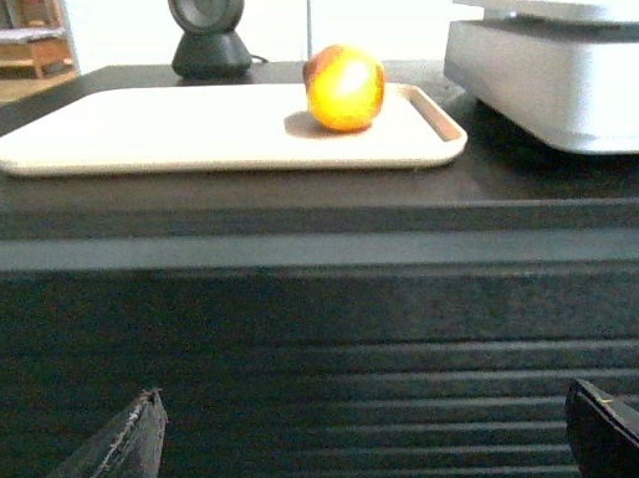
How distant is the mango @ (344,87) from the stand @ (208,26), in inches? 14.0 inches
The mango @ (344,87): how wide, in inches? 2.3 inches
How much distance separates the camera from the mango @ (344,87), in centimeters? 34.6 centimeters
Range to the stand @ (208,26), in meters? 0.612 meters
